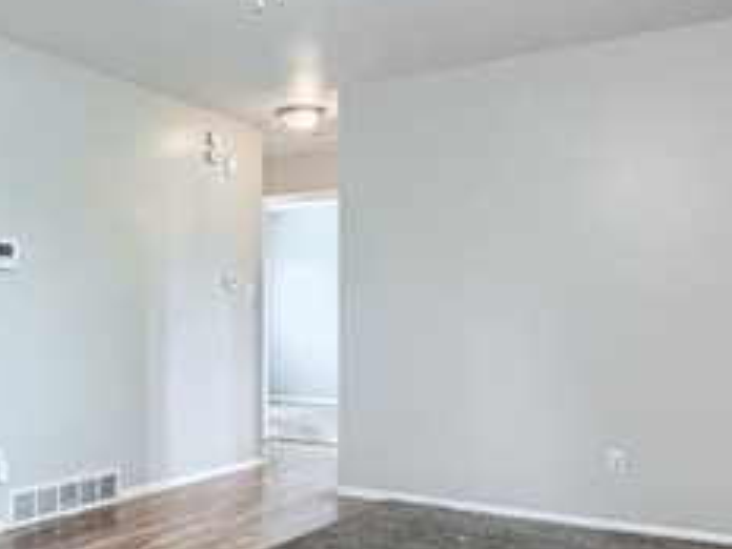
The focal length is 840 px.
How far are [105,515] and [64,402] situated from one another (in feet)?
2.28

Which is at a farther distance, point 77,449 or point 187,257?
point 187,257

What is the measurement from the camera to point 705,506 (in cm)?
443

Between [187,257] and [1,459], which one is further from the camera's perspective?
[187,257]

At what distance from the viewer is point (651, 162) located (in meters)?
4.65

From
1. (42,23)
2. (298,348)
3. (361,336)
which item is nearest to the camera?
(42,23)

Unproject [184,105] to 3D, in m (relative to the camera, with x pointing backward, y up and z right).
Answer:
(-5.73, 1.16, -1.28)

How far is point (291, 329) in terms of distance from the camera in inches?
427

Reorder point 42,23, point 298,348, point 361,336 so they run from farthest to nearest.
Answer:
point 298,348 > point 361,336 > point 42,23

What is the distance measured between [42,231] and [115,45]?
1.10 metres

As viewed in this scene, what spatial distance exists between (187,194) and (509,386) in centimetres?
252

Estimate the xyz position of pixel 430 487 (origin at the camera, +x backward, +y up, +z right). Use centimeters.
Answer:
(-505, -128, 35)

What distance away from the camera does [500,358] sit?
193 inches

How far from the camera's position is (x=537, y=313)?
483 cm

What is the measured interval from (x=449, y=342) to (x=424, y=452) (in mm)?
683

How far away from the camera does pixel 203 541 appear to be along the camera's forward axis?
408cm

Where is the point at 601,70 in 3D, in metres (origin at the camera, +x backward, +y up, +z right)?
(-4.77, 1.06, 1.20)

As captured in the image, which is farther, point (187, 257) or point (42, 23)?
point (187, 257)

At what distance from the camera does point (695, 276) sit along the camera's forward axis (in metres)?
4.52

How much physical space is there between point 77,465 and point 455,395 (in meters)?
2.27

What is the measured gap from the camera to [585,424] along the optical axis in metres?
4.69

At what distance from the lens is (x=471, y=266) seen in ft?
16.5

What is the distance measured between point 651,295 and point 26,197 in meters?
3.36
